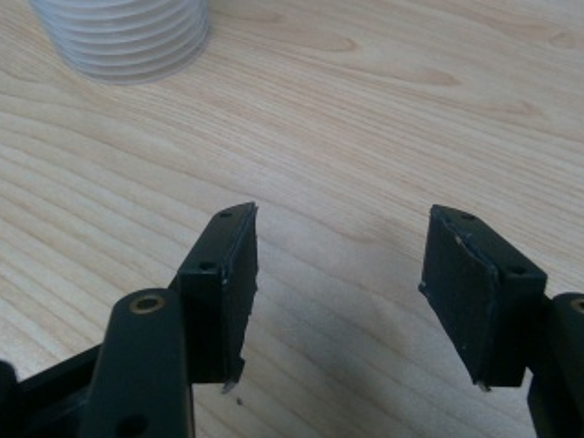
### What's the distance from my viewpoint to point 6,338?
11.6cm.

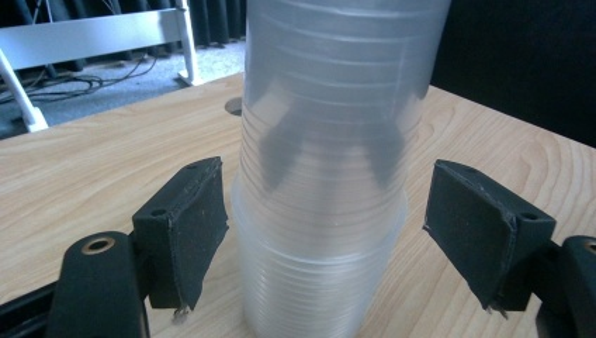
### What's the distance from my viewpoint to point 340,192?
9.3cm.

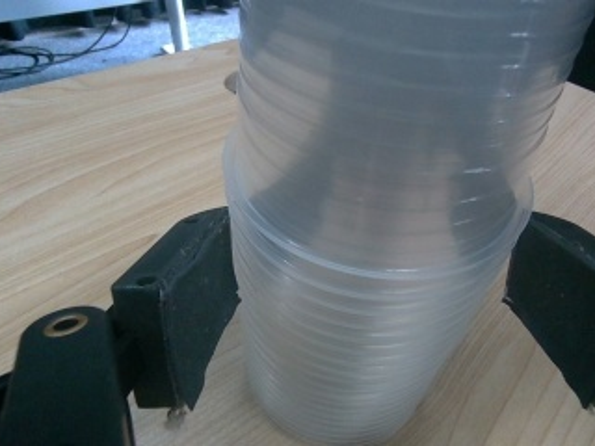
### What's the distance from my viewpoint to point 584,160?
27.0cm.

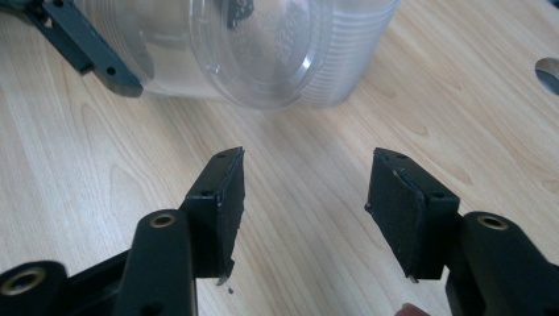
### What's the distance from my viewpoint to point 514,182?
22.6cm.

